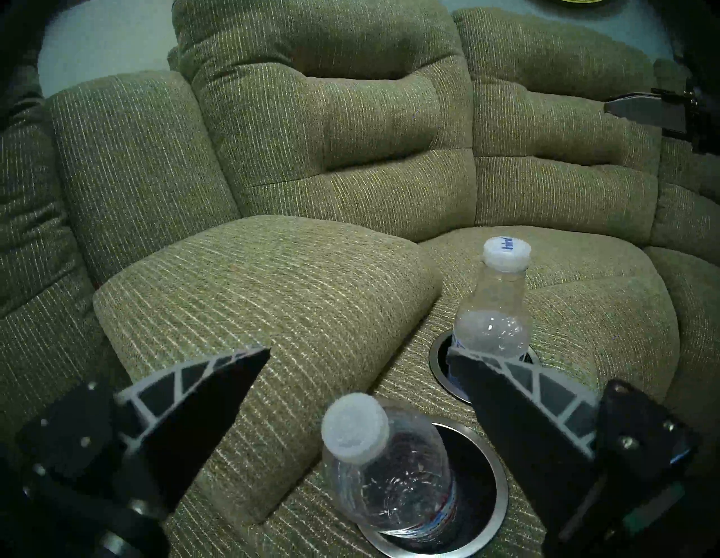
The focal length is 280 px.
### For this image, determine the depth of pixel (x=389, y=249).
11.8 inches.

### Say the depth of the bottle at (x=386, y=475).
4.1 inches.

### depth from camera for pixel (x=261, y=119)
18.2 inches.

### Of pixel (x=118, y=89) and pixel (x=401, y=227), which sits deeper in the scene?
Pixel (x=401, y=227).

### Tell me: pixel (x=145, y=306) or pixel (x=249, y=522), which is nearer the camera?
Pixel (x=249, y=522).

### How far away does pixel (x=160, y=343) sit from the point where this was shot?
7.3 inches.

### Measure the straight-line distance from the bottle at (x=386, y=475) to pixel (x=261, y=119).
21.4 inches.

